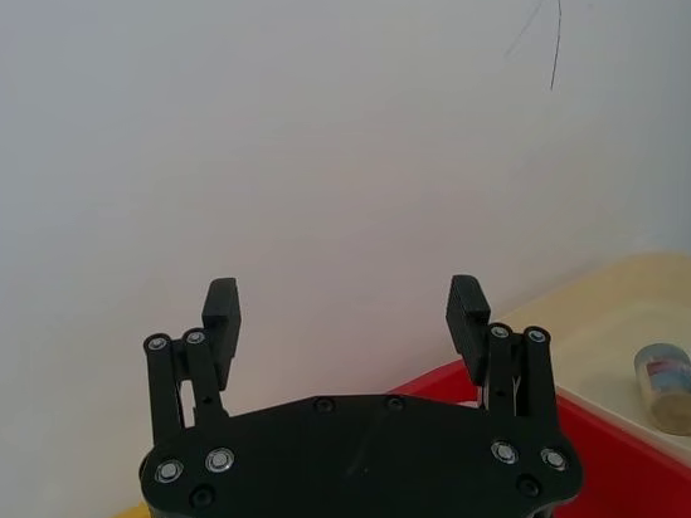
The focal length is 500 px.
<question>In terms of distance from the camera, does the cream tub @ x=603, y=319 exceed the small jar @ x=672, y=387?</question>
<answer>Yes.</answer>
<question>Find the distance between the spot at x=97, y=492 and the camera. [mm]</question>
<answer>Roughly 378 millimetres.</answer>
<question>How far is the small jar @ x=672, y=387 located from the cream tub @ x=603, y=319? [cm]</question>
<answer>Roughly 21.4 centimetres.</answer>
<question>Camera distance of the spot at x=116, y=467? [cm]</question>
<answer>Roughly 37.9 centimetres.</answer>
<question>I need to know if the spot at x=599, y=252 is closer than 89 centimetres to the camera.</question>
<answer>Yes.</answer>
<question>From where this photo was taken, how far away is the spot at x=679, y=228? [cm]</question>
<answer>Roughly 79.0 centimetres.</answer>
